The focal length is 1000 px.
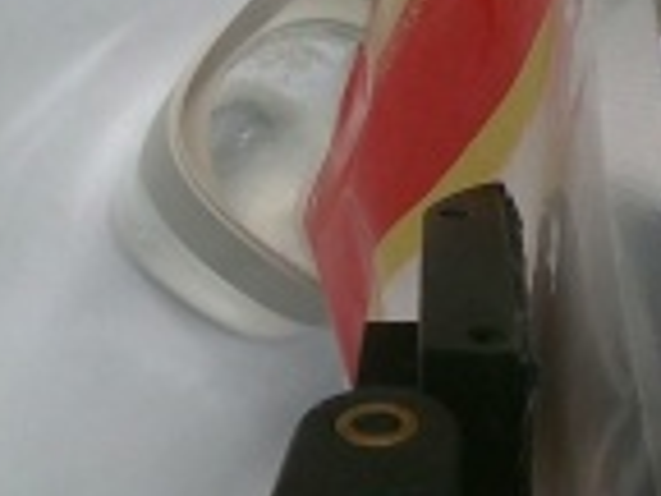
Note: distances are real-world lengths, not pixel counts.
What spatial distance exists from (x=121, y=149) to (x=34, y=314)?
5.5 centimetres

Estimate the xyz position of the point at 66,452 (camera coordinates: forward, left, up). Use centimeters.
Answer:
(29.2, 7.3, -5.8)

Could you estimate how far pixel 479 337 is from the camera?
8.5 cm

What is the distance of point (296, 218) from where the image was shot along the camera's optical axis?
0.322 meters

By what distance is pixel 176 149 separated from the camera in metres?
0.209

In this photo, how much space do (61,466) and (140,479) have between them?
0.072 ft

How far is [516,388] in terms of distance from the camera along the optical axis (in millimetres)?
82

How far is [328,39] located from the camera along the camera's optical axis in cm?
25.7

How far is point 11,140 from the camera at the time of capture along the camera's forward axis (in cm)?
30.1

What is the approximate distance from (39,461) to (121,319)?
0.150 feet

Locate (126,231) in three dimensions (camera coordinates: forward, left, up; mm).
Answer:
(306, 59, 5)

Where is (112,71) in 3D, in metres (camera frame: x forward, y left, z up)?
(0.313, 0.065, 0.054)

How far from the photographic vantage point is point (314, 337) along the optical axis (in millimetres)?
318

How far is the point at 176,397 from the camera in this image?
0.996 ft

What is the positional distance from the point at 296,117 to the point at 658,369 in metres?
0.260

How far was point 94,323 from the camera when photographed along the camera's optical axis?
0.300 meters
